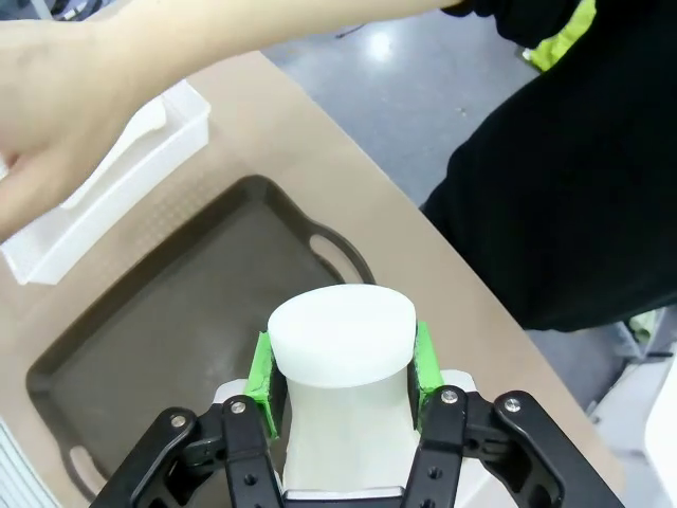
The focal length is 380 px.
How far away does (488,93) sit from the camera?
1.631m

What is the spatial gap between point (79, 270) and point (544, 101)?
560 millimetres

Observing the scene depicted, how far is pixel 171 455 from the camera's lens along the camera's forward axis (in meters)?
0.087

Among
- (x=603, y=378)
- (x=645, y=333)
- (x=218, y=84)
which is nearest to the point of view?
(x=218, y=84)

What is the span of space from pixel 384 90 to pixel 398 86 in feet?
0.237

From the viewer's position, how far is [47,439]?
333mm

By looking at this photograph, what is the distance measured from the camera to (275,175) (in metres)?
0.451

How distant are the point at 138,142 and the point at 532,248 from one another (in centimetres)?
50.8

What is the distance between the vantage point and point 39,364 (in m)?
0.329

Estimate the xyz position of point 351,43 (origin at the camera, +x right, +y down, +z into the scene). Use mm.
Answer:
(57, -1048, 1626)

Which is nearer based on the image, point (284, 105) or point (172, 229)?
point (172, 229)

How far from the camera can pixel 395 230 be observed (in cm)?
45.9

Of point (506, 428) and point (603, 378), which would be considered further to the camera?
point (603, 378)

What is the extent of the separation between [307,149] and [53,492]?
55.4 centimetres

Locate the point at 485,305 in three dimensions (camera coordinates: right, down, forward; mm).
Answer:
(182, 52, 455)

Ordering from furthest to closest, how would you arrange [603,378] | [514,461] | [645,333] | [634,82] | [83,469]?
[603,378]
[645,333]
[83,469]
[634,82]
[514,461]

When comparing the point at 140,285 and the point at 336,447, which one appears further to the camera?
the point at 140,285

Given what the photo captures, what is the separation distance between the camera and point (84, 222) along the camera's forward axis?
343mm

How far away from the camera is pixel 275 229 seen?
43.2cm

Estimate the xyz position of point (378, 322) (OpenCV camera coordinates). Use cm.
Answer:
(1.3, 2.0, 12.7)

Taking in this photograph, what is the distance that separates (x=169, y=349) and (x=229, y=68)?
38.1 centimetres

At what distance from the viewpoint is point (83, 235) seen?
0.358 meters

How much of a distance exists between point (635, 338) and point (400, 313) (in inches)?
67.89
